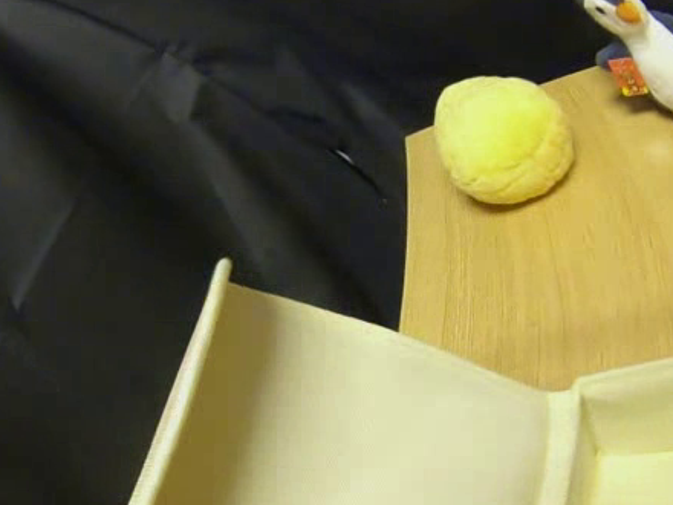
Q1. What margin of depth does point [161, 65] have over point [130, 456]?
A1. Depth difference is 8 in.

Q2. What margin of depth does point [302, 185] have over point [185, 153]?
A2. Depth difference is 5 in.

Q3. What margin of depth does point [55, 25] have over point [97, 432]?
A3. Depth difference is 5 in.

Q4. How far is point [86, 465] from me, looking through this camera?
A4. 22 in.

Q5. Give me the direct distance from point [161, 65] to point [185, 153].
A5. That's roughly 8 in.

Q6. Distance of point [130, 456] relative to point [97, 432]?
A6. approx 3 in

